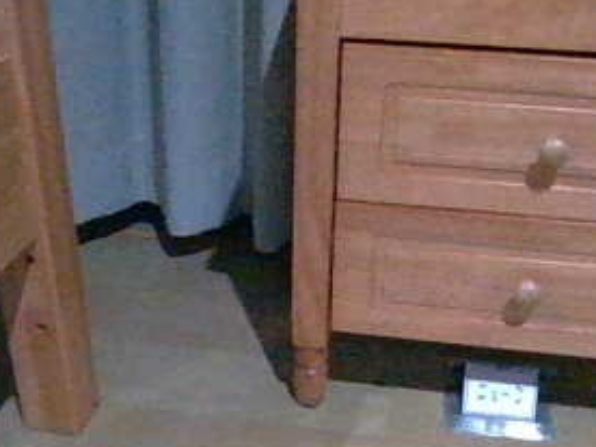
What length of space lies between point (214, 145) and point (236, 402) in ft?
1.15

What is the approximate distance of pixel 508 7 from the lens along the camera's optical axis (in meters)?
0.70

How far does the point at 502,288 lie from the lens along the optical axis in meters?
0.81

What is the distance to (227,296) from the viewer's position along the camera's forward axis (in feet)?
3.79

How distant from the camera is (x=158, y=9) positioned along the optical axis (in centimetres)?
105.6

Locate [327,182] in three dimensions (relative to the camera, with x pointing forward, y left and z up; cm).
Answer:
(78.5, -2.7, 3.5)

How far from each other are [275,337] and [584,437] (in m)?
0.39

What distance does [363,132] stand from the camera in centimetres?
76.9

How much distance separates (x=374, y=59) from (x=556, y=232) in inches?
8.85

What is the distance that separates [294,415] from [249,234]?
45.1 cm

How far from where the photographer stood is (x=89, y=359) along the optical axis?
88.4 cm

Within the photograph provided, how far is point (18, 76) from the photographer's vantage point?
677 millimetres

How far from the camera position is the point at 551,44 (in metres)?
0.70

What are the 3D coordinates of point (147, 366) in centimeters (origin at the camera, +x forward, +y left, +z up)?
(101.3, 17.7, -16.9)

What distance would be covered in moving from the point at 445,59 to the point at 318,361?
33.7 cm

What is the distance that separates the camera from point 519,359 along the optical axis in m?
1.01

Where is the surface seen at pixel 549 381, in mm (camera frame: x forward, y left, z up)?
(979, -292, -182)

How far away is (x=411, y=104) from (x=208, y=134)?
16.46 inches
